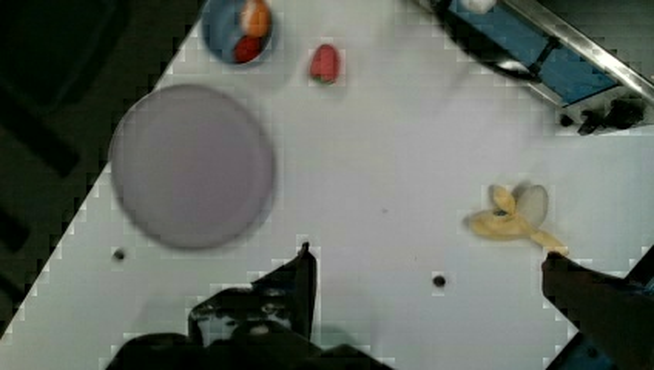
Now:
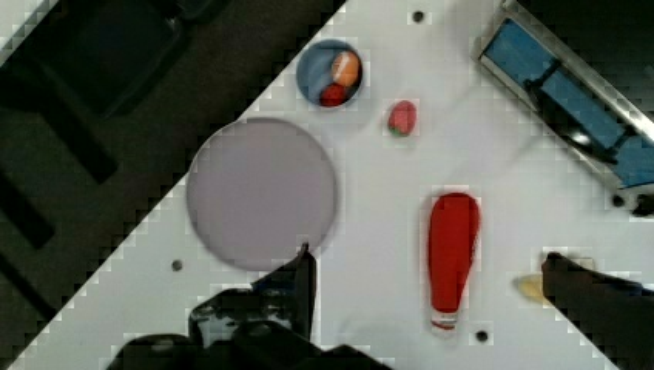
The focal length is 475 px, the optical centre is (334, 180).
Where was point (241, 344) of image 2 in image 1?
on the gripper
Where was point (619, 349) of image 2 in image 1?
on the gripper
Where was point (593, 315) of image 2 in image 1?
on the gripper
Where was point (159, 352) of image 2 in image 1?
on the gripper
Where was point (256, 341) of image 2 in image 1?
on the gripper
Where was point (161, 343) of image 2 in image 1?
on the gripper
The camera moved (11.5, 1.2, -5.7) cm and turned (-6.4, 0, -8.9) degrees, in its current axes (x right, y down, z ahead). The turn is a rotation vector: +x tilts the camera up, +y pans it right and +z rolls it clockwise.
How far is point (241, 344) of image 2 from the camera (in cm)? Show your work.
In image 1: it moves with the camera, so can't triangulate
Depth by eye ≈ 9.8 cm
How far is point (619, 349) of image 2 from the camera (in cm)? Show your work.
In image 1: it moves with the camera, so can't triangulate
Depth by eye ≈ 12.7 cm
